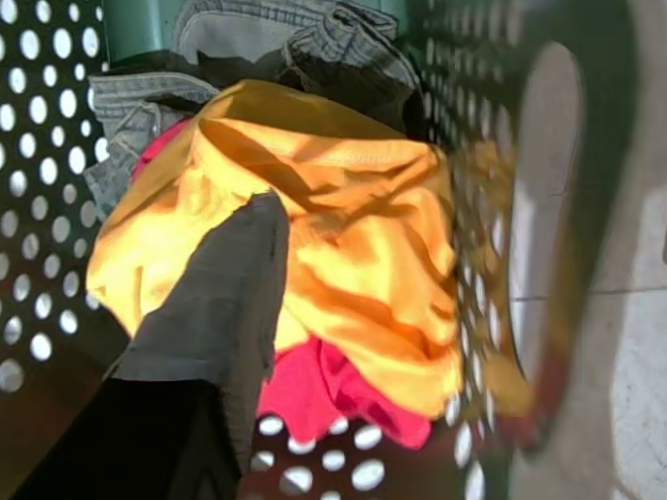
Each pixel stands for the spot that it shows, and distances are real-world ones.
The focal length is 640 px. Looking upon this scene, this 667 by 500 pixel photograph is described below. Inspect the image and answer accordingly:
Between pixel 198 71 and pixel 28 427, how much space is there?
10.15 inches

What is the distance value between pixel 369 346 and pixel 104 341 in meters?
0.23

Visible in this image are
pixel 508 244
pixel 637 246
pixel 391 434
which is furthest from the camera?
pixel 637 246

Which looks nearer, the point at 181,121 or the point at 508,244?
the point at 508,244

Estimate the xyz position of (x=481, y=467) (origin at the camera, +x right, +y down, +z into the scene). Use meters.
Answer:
(0.069, 0.101, 0.292)

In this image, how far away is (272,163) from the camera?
0.33m

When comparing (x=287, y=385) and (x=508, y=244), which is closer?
(x=508, y=244)

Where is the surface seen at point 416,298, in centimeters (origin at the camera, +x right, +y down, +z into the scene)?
(4.3, 2.5, 32.2)

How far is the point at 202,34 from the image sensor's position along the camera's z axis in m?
0.49

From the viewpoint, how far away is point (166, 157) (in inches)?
14.67

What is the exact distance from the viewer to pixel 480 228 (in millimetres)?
288

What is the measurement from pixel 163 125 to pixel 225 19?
0.12 metres

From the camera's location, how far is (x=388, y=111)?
1.583ft

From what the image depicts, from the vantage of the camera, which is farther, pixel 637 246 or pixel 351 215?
pixel 637 246

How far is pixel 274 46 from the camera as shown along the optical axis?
0.51 metres

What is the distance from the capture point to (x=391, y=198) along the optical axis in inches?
13.14

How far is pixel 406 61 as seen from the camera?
0.48 metres

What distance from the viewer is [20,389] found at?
0.40 metres

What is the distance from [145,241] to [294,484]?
6.04 inches

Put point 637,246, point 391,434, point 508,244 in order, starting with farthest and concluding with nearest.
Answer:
point 637,246, point 391,434, point 508,244

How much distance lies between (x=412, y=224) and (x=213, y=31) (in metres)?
0.26

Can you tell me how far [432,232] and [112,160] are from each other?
0.24 m

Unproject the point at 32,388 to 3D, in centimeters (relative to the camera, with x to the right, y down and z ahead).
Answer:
(-17.5, 8.2, 40.5)
